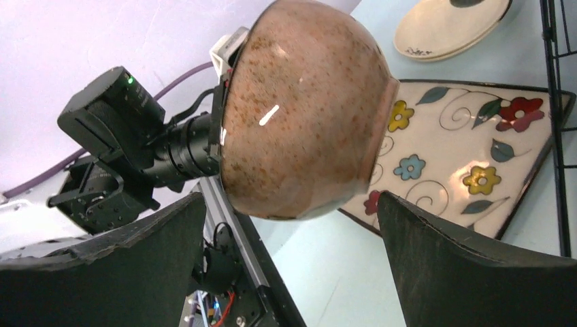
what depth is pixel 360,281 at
Pixel 360,281 sits about 345 mm away.
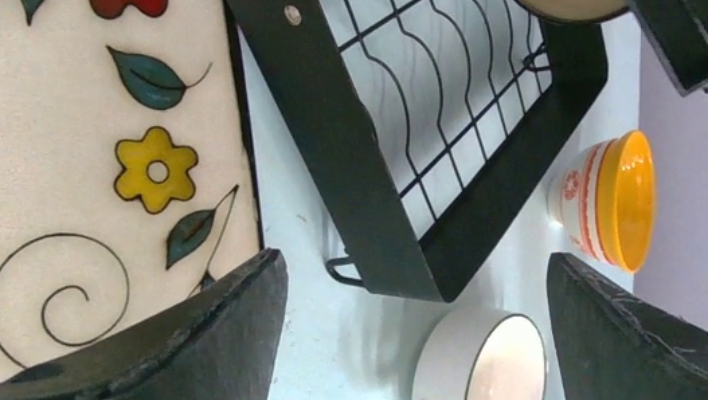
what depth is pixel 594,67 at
Pixel 594,67 sits about 450 mm away.
